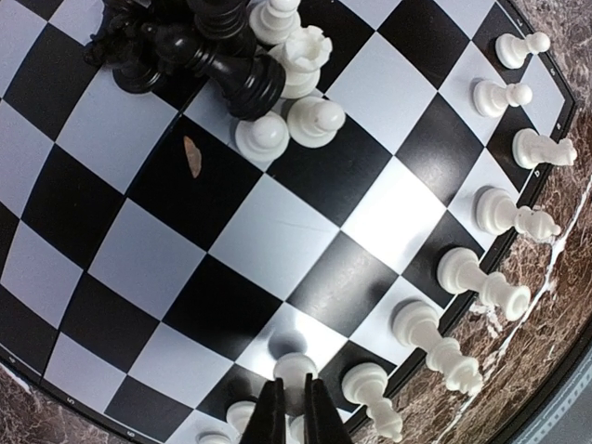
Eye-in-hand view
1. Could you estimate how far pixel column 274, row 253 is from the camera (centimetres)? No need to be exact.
10 centimetres
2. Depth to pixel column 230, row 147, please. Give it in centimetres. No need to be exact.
9 centimetres
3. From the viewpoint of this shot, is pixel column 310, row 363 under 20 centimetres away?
yep
